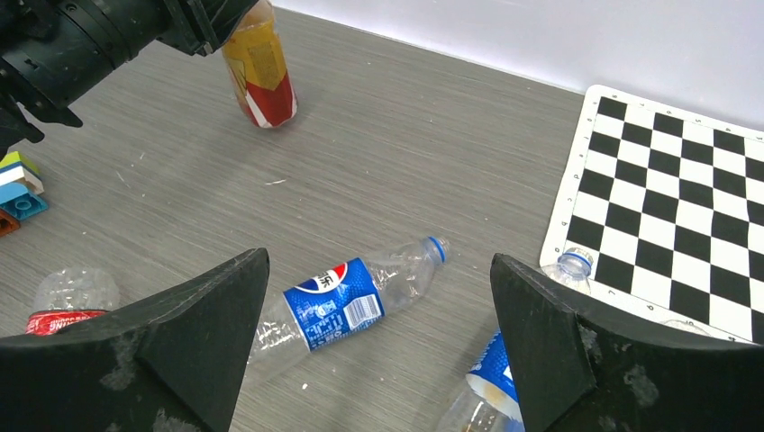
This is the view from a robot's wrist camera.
Quick one: the red label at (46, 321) relative to the gripper fingertips, in meters, axes x right, y down, z forward?
Answer: (-0.282, 0.071, 0.175)
Taking the point where the gripper's fingers meet when closed as the origin, give the x, y, z location of the orange bottle in meters along the camera axes, x right, y down, z forward.
Answer: (-0.135, -0.191, 0.261)
